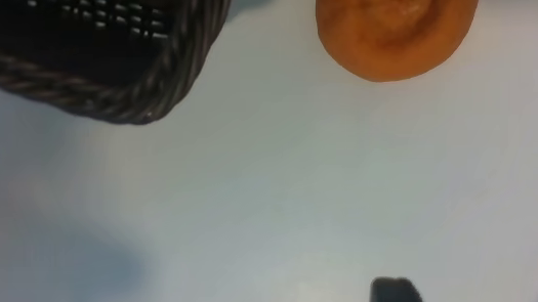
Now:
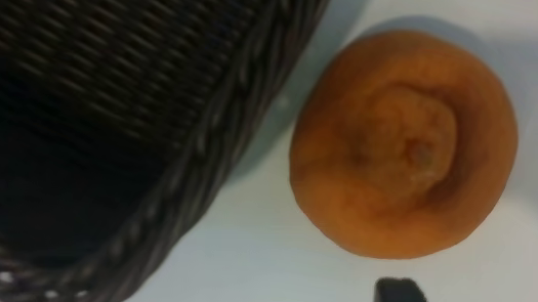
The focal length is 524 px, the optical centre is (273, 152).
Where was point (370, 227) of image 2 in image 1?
[378, 56]
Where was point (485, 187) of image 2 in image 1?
[456, 15]
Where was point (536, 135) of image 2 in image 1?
out of view
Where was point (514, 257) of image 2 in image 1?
[486, 70]
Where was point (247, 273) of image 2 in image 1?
[293, 112]
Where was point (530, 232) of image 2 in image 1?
[497, 50]
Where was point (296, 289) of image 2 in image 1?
[330, 117]
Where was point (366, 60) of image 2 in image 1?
out of view
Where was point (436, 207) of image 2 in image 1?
[422, 34]
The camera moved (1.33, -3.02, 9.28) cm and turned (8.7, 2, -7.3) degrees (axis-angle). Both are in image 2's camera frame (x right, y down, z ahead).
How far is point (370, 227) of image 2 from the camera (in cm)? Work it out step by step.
In image 1: (378, 56)
Lens distortion: small
With the camera's turn undone = (378, 56) rotated by (-8.7, -2, 7.3) degrees = (364, 149)
Parallax in y = 149 - 227 = -78 px
Pixels from centre = 149 - 152 = -3 px
Depth = (focal length * move down - pixels from centre * move ahead) / parallax = (524 * (-3.02) - (-3) * 9.28) / (-78) = (-1582.48 - (-27.84)) / (-78) = -1554.64 / (-78) = 19.9 cm
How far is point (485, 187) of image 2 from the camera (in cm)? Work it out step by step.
In image 1: (456, 15)
Lens distortion: small
With the camera's turn undone = (456, 15) rotated by (-8.7, -2, 7.3) degrees = (442, 120)
Parallax in y = 120 - 187 = -67 px
Pixels from centre = 120 - 152 = -32 px
Depth = (focal length * move down - pixels from centre * move ahead) / parallax = (524 * (-3.02) - (-32) * 9.28) / (-67) = (-1582.48 - (-296.96)) / (-67) = -1285.52 / (-67) = 19.2 cm
